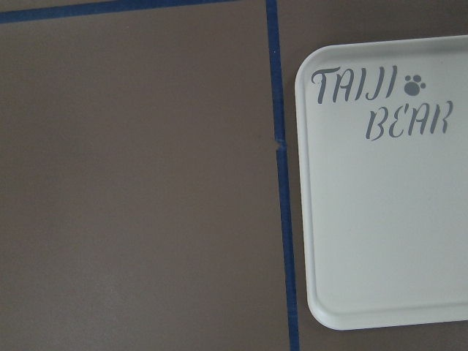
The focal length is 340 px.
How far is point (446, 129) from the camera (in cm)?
31.6
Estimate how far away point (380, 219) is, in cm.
32.7
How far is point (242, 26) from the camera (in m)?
0.31
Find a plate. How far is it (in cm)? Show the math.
Position in the image: (388, 220)
Opposite edges: (380, 42), (396, 325)
Size in pixels = sqrt((396 - 380)^2 + (325 - 42)^2) = 283 px
Actual size ≈ 27.2 cm
Depth = focal length * actual size / size in pixels = 340 * 27.2 / 283 = 32.7 cm
